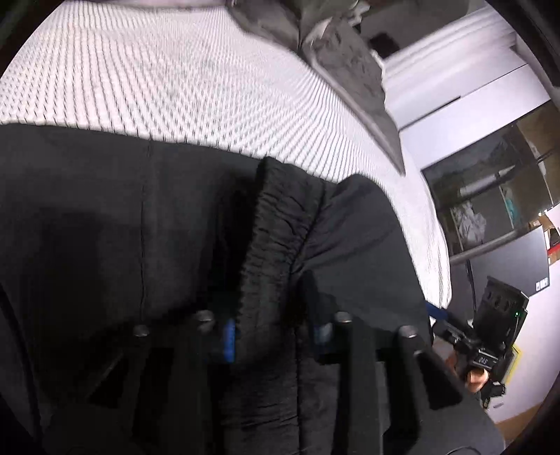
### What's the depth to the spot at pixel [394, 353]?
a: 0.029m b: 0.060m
b

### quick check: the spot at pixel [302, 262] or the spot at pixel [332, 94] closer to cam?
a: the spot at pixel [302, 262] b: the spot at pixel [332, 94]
a

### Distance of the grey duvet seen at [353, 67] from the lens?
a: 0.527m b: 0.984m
a

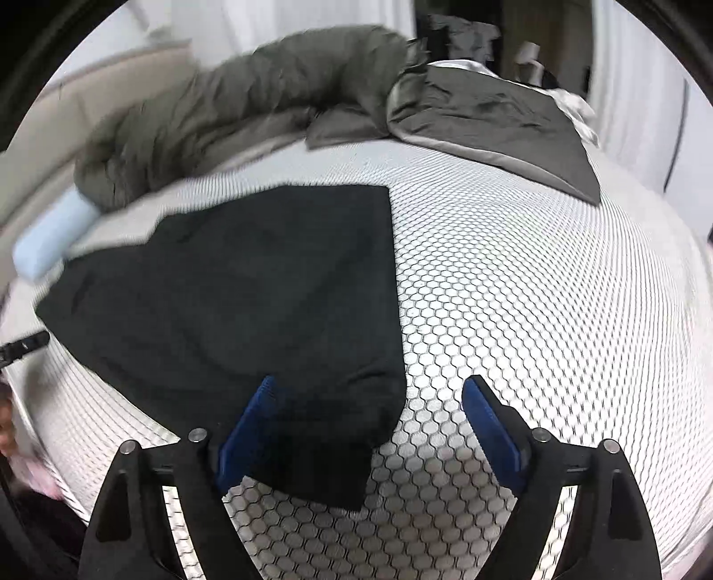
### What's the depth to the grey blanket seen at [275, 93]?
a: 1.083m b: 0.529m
b

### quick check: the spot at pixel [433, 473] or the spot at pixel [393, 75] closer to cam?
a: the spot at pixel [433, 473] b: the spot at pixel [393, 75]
a

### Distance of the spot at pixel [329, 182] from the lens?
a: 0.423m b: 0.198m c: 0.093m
a

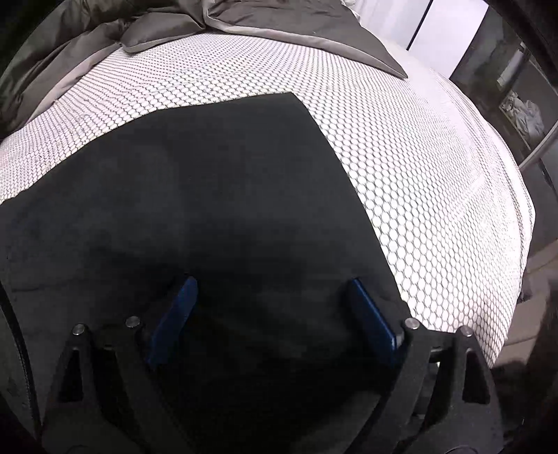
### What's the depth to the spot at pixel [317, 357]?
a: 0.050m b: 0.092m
b

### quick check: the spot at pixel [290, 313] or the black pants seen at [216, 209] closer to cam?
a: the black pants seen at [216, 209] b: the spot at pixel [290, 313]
b

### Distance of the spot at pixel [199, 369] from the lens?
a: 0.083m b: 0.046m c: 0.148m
a

